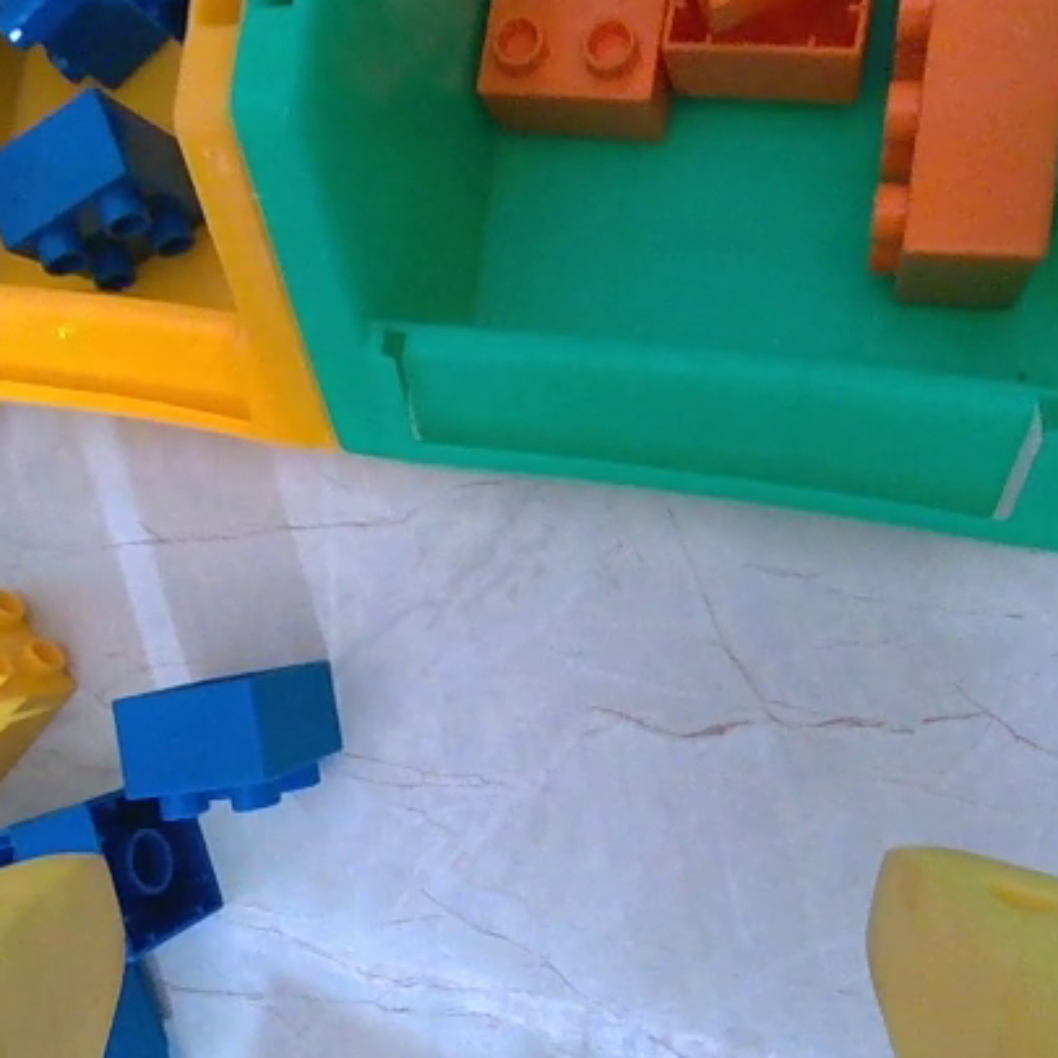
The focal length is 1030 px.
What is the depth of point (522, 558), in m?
0.202
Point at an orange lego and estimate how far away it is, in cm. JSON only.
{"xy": [571, 53], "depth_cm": 17.6}
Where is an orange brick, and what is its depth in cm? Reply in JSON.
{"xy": [796, 53], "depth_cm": 16.4}
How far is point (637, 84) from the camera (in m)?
0.173
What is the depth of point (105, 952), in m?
0.090
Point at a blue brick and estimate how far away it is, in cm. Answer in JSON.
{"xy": [246, 738], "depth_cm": 18.6}
